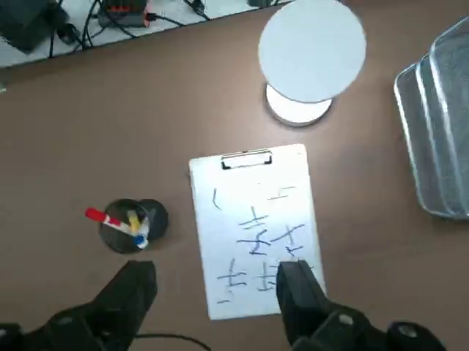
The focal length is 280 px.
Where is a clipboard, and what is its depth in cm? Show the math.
Location: (253, 197)
Edge pixels: (246, 151), (268, 314)
Size in pixels = √((268 − 246)² + (314 − 151)²) = 164 px
Actual size ≈ 30.9 cm
Depth = focal length × actual size / size in pixels = 280 × 30.9 / 164 = 52.8 cm
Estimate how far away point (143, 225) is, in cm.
45.6
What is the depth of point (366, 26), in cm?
53.1
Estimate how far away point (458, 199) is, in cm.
38.0
